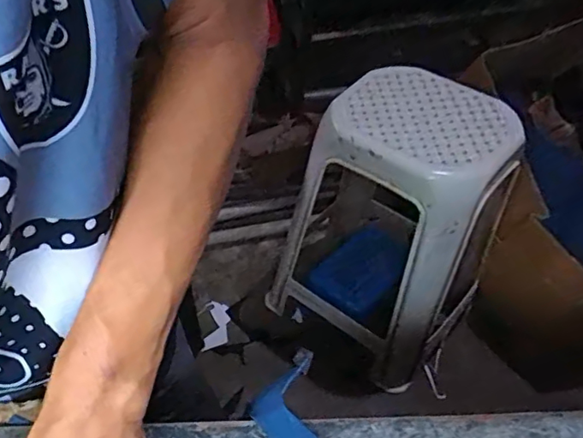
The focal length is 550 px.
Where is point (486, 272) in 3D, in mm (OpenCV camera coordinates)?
(505, 155, 1559)

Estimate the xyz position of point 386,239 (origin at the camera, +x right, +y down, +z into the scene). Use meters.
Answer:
(0.244, 0.067, 1.555)

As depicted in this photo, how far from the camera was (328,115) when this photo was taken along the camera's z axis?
3.738ft

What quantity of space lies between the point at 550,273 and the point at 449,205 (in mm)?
456

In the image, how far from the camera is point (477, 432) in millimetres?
386

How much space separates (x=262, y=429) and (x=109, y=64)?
25.6cm

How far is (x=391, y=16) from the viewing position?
5.751 feet

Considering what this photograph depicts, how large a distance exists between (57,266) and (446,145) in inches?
33.71

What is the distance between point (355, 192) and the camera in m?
1.613

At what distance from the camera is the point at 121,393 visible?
0.277m

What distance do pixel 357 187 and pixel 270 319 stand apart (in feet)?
1.475

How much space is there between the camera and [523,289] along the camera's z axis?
1.488 meters

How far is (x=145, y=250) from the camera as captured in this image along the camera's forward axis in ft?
0.961

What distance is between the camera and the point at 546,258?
1332 mm

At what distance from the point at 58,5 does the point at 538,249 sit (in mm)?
1301

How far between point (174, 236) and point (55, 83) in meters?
0.106

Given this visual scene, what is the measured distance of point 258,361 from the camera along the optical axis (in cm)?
136.3

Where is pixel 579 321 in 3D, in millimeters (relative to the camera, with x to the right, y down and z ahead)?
(732, 283, 1540)
